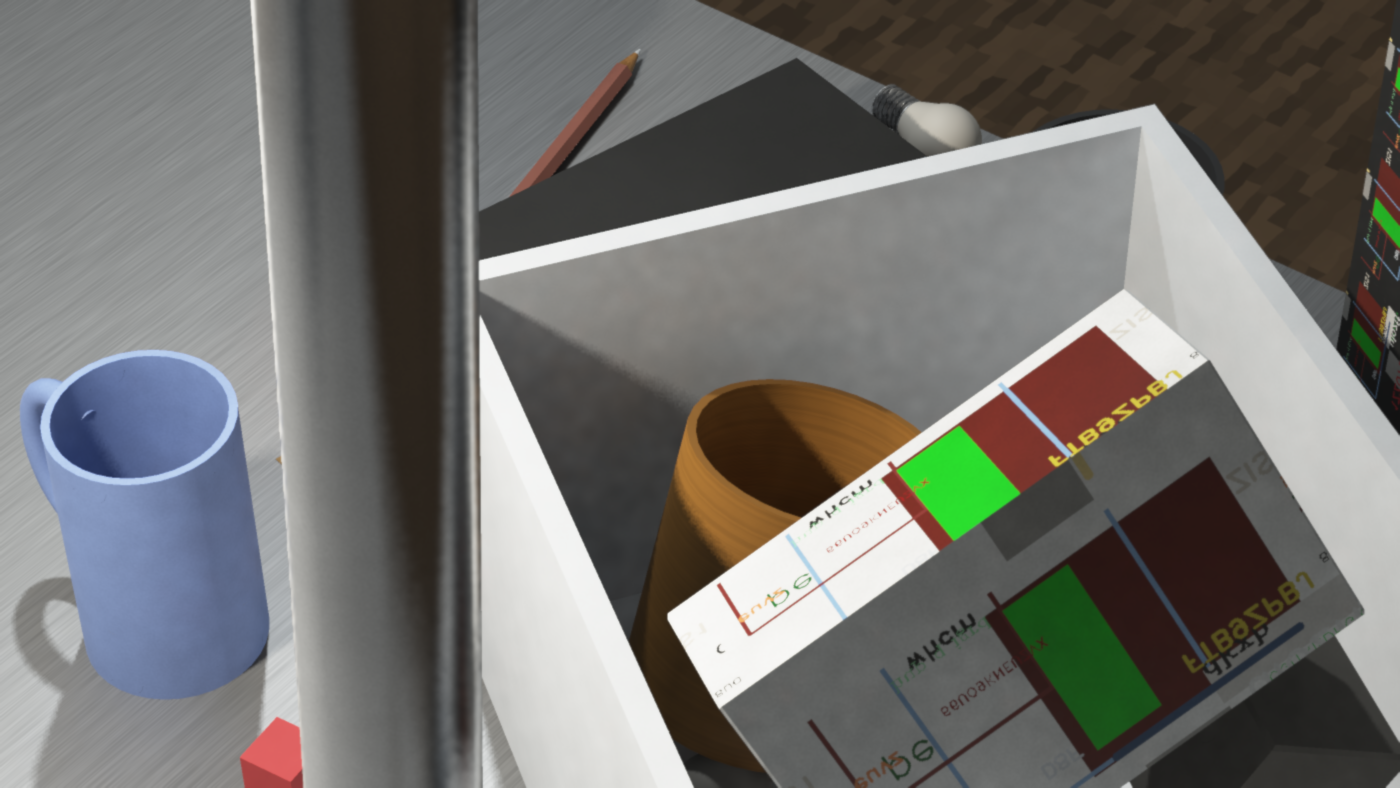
What's the camera's distance to the bulb at (926,122) (centimeters)? Number only.
Answer:
132.5
please estimate depth for point (165,134)
Use centimeters. Number only.
Answer:
136.9
Which is further off, point (101,509) or the box at (1027,583)?
Answer:
point (101,509)
Is the pencil at (580,123) nearer to the camera than the mug at (157,533), or the other way round?
Answer:
mug
Give the depth of point (617,600) relative to the camera. Use centimeters. Number only.
Answer:
116.3
Which is the far one, point (707,145) or point (522,480)?
Answer:
point (707,145)
